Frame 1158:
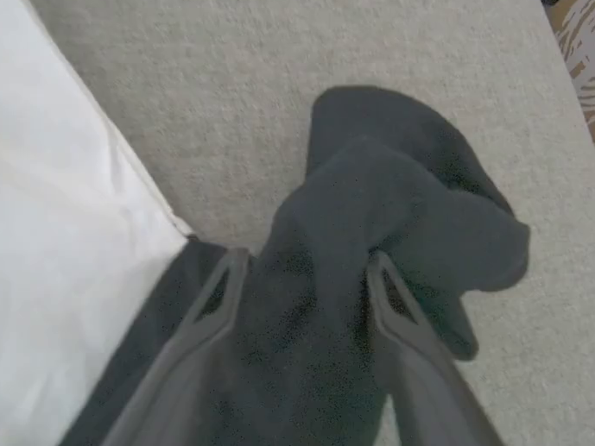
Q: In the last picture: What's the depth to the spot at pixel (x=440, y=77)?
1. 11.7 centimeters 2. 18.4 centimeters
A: 2
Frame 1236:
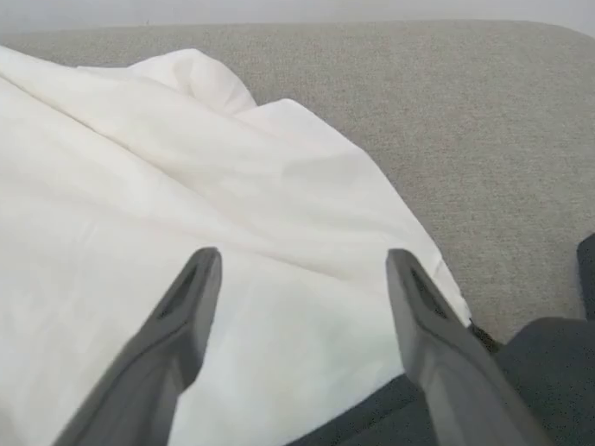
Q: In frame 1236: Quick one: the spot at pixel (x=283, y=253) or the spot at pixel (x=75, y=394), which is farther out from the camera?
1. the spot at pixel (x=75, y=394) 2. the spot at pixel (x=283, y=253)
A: 2
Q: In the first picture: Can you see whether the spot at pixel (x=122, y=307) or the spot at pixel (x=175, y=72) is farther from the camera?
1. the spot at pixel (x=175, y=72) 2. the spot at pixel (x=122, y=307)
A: 1
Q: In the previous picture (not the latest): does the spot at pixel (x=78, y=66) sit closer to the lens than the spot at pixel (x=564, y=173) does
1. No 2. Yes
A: 2
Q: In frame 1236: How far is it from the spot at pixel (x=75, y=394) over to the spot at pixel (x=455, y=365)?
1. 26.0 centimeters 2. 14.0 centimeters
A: 2
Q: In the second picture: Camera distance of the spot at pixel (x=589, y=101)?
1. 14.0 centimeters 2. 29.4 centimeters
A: 2
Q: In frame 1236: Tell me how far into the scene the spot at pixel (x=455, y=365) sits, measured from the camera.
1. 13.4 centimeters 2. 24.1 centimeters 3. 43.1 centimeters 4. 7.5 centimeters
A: 4
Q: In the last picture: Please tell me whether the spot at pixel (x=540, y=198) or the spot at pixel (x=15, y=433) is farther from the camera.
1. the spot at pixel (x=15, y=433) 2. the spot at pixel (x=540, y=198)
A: 2
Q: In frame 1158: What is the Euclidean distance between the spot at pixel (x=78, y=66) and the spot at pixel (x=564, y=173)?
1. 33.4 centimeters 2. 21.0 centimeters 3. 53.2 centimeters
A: 2
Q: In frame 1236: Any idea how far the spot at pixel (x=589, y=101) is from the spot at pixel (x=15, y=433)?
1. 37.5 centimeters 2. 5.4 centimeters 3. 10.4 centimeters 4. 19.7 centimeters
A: 1
